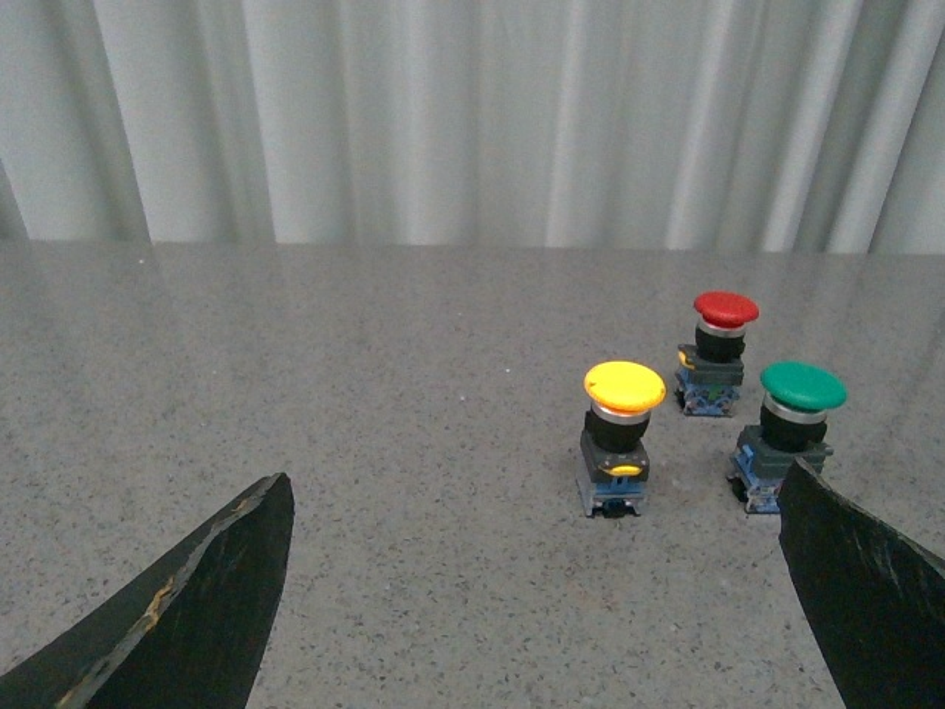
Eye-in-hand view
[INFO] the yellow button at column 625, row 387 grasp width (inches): 1.5
